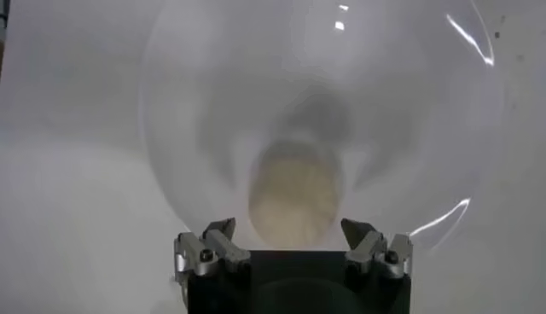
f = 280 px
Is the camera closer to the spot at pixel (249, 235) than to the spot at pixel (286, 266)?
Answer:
No
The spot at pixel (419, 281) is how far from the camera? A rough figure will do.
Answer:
0.28 m
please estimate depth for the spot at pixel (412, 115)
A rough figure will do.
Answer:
0.27 m
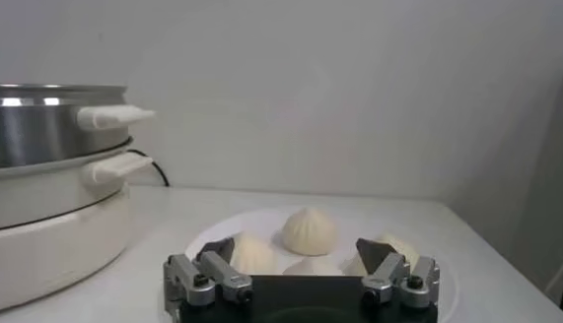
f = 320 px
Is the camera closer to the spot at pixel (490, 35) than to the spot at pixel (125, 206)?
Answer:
No
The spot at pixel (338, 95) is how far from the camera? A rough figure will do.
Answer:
0.65 m
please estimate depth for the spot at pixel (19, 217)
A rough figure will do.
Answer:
0.30 m
